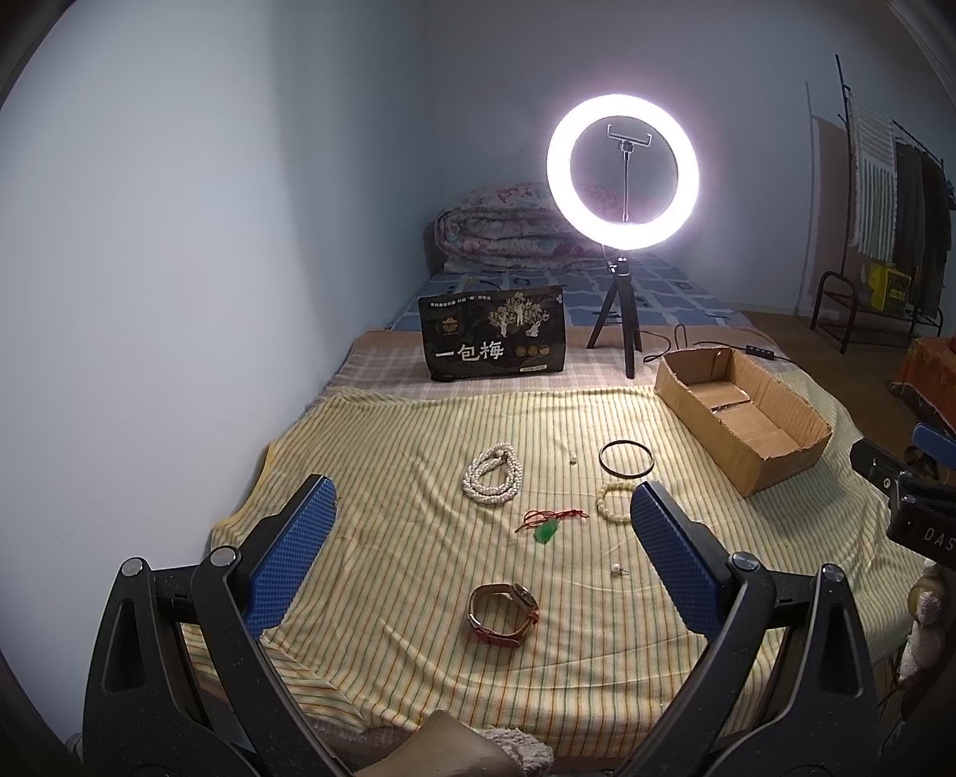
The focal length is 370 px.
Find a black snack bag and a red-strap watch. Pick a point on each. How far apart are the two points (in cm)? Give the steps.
Black snack bag: at (483, 333), depth ~ 60.0 cm
Red-strap watch: at (519, 595), depth ~ 27.3 cm
Gap in the image plane ~ 25.8 cm
Depth gap = 60.0 - 27.3 = 32.7 cm
Straight-line distance = sqrt(gap in the image plane**2 + depth gap**2) = sqrt(25.8**2 + 32.7**2) = 41.7 cm
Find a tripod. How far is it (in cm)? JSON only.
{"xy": [622, 290], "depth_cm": 58.6}
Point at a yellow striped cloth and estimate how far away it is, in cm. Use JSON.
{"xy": [373, 643], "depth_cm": 24.6}
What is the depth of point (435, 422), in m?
0.516
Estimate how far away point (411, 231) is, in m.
1.147
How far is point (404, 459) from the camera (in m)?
0.452
